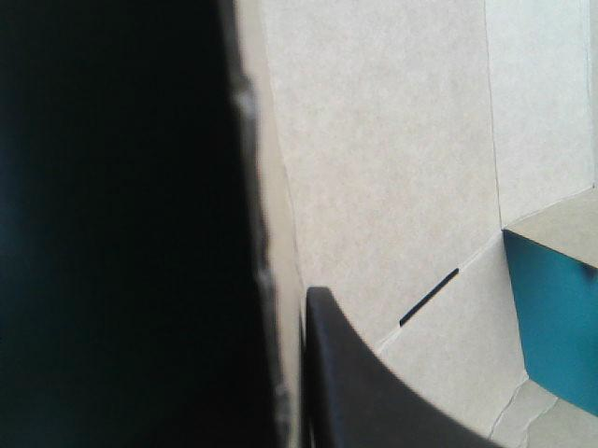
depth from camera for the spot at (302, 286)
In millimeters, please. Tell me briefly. The distance between the lens and the spot at (302, 286) is 185 millimeters.
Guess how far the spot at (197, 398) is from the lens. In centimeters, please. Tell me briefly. From the viewpoint of this photo, the spot at (197, 398) is 7.1 centimeters away.
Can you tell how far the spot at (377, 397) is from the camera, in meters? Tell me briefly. The range from the camera to the spot at (377, 397) is 0.070 meters.
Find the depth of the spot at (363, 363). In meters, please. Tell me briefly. The camera is separated from the spot at (363, 363) by 0.081 meters.
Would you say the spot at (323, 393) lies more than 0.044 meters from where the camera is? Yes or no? yes
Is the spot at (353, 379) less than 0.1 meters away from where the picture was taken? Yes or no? yes
